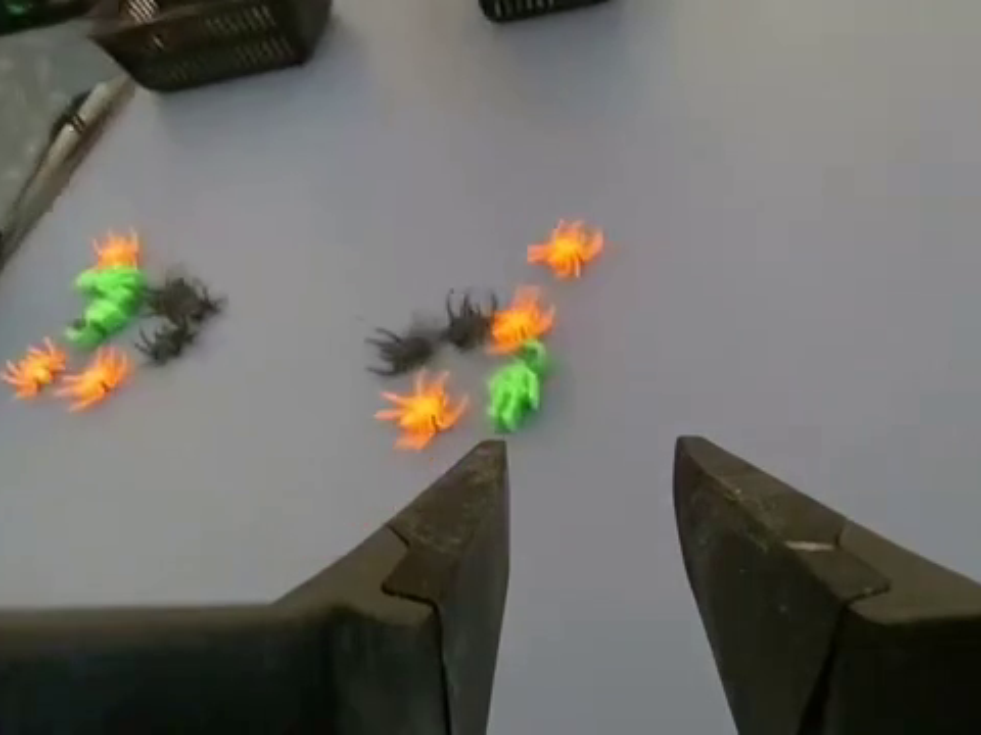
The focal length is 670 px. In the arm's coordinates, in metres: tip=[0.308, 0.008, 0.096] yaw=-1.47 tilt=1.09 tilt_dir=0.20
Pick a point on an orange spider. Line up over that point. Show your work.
Orange spider: pixel (29, 376)
Spot straight below the gripper: (637, 668)
Error right in the image ≈ -0.269 m
Error up in the image ≈ 0.145 m
Image right, in the arm's axes = (cos(yaw), sin(yaw)) = (cos(-1.47), sin(-1.47)) = (0.101, -0.995)
Image up, in the arm's axes = (-sin(yaw), cos(yaw)) = (0.995, 0.101)
Move = error right × image right + error up × image up = -0.269 × (0.101, -0.995) + 0.145 × (0.995, 0.101) = (0.117, 0.282) m
Goal = tip + move = (0.308, 0.008) + (0.117, 0.282) = (0.425, 0.290) m
Length of the move = √(0.117² + 0.282²) = 0.305 m
Already lined up (within 0.02 m)? 0.305 ≥ 0.02, so no
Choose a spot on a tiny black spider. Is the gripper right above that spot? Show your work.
Tiny black spider: pixel (170, 339)
Spot straight below the gripper: (637, 668)
Error right in the image ≈ -0.197 m
Error up in the image ≈ 0.155 m
Image right, in the arm's axes = (cos(yaw), sin(yaw)) = (cos(-1.47), sin(-1.47)) = (0.101, -0.995)
Image up, in the arm's axes = (-sin(yaw), cos(yaw)) = (0.995, 0.101)
Move = error right × image right + error up × image up = -0.197 × (0.101, -0.995) + 0.155 × (0.995, 0.101) = (0.134, 0.212) m
Goal = tip + move = (0.308, 0.008) + (0.134, 0.212) = (0.442, 0.220) m
Length of the move = √(0.134² + 0.212²) = 0.251 m
Lined up (within 0.02 m)? 0.251 ≥ 0.02, so no
